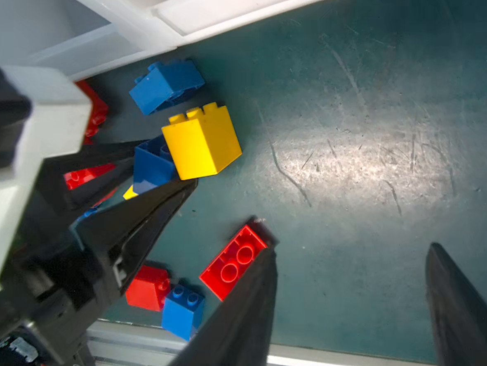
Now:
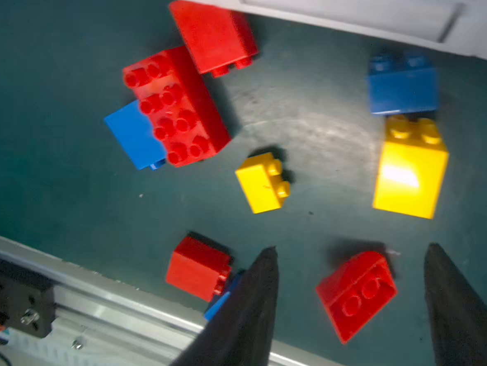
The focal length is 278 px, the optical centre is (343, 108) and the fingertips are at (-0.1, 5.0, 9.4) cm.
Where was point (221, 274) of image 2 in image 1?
[160, 285]
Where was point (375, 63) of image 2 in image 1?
[135, 80]
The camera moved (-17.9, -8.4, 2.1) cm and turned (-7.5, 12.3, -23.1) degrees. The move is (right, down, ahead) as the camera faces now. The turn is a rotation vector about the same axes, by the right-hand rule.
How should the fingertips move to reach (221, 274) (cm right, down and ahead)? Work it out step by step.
In image 1: (160, 285)
Lens distortion: small
With the camera's turn undone = (160, 285) rotated by (7.5, -12.3, 23.1) degrees = (14, 161)
Disparity in x = 14 - 221 = -207 px
Pixels from centre = 14 - 343 = -329 px
Depth = (focal length × move right - pixels from centre × move ahead) / disparity = (278 × (-17.9) - (-329) × 2.1) / (-207) = (-4976.2 - (-690.9)) / (-207) = -4285.3 / (-207) = 20.7 cm
Right of the camera ≈ -9.1 cm
Down from the camera ≈ 11.6 cm
Offset = (right, down, depth) - fingertips = (-9.1, 11.6, 20.7) - (-0.1, 5.0, 9.4) = (-9.0, 6.6, 11.3) cm
Would the fingertips close on that exact spot? no
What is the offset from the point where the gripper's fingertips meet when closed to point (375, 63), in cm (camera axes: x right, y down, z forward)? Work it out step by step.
In image 1: (135, 80)
Lens distortion: small
With the camera's turn undone = (135, 80) rotated by (7.5, -12.3, 23.1) degrees = (56, -83)
Disparity in x = 56 - 375 = -319 px
Pixels from centre = 56 - 343 = -287 px
Depth = (focal length × move right - pixels from centre × move ahead) / disparity = (278 × (-17.9) - (-287) × 2.1) / (-319) = (-4976.2 - (-602.7)) / (-319) = -4373.5 / (-319) = 13.7 cm
Right of the camera ≈ 1.6 cm
Down from the camera ≈ -2.0 cm
Offset = (right, down, depth) - fingertips = (1.6, -2.0, 13.7) - (-0.1, 5.0, 9.4) = (1.7, -7.0, 4.3) cm
Would the fingertips close on that exact spot? no
